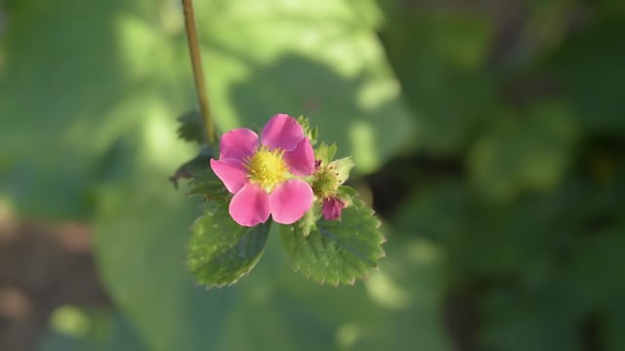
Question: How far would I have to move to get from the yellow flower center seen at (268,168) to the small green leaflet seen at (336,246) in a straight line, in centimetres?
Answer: Roughly 3.3 centimeters.

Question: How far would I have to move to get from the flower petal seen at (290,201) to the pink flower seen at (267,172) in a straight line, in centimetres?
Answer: Roughly 1.0 centimeters.

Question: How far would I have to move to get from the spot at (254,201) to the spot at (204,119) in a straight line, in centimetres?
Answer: Roughly 7.2 centimeters.

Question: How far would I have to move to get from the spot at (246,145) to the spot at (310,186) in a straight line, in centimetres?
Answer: Roughly 2.0 centimeters.

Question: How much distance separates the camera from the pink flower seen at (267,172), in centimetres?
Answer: Roughly 33.3 centimeters from the viewpoint.

